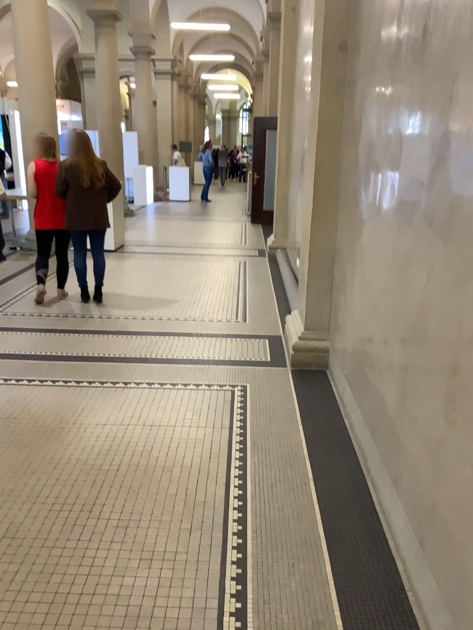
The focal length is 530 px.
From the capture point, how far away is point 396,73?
7.61 ft

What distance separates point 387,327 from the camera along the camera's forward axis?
2.36 m

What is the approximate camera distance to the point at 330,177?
3.60 m

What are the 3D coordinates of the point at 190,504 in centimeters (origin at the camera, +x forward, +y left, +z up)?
(232, 21, -84)

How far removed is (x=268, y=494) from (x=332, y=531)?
1.14ft

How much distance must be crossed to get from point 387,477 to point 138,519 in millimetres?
1072

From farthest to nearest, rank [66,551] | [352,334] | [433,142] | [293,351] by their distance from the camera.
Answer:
[293,351] → [352,334] → [66,551] → [433,142]

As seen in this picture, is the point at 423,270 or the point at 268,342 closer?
the point at 423,270

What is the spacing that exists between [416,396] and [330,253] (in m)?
1.90

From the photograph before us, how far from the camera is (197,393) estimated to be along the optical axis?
3.37 meters

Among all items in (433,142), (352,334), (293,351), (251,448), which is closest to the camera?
(433,142)

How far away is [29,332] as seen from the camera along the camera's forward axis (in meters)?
4.37

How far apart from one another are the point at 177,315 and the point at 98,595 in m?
3.19

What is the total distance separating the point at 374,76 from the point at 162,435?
2.19m

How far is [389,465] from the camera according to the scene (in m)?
2.22

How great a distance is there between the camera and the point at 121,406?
3.18 m

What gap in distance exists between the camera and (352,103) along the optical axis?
10.2 ft

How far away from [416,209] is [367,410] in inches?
43.5

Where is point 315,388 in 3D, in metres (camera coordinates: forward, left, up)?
(3.53, -0.52, -0.51)

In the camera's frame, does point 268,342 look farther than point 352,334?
Yes

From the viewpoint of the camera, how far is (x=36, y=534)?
6.95 ft

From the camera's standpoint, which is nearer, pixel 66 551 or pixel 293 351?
pixel 66 551

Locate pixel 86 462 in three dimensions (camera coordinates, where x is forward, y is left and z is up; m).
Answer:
(2.59, 0.74, -0.74)
